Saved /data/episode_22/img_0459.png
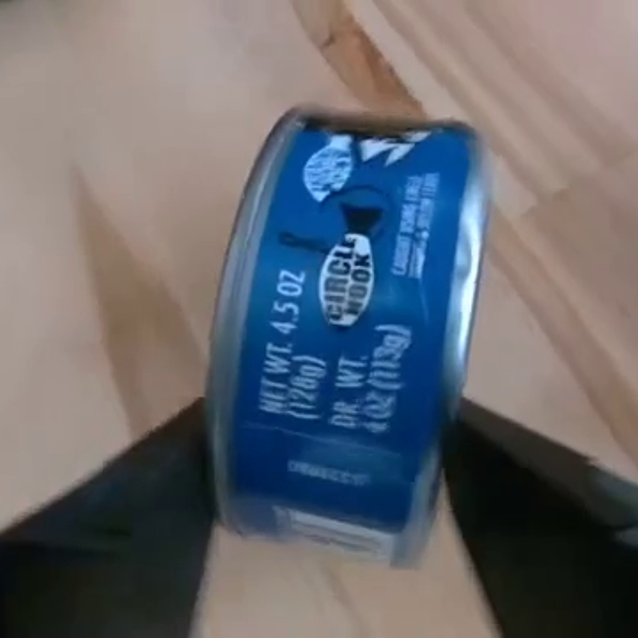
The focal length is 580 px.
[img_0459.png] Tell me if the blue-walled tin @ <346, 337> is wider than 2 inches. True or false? false
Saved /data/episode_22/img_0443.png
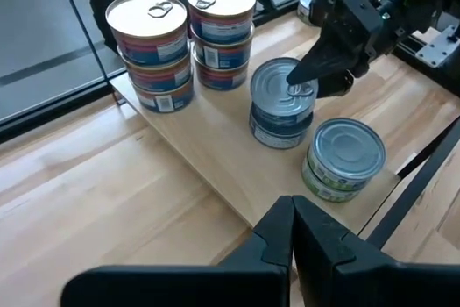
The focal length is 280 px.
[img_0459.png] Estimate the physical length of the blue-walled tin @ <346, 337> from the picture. 2.7 inches
